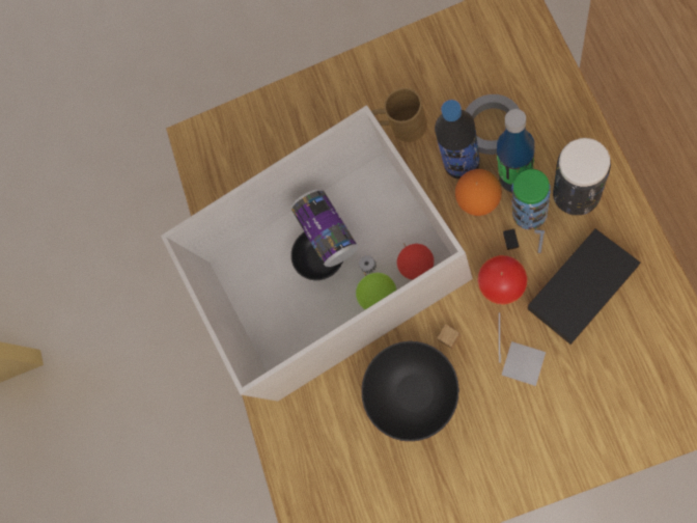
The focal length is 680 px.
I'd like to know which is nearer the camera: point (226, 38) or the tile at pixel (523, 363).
The tile at pixel (523, 363).

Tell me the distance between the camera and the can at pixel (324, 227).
1.15 m.

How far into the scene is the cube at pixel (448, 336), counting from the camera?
1.13 m.

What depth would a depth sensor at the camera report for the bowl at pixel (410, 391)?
1.15 m.

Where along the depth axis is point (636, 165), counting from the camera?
1.59 m.

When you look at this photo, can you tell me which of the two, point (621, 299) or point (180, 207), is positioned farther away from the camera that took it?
Point (180, 207).

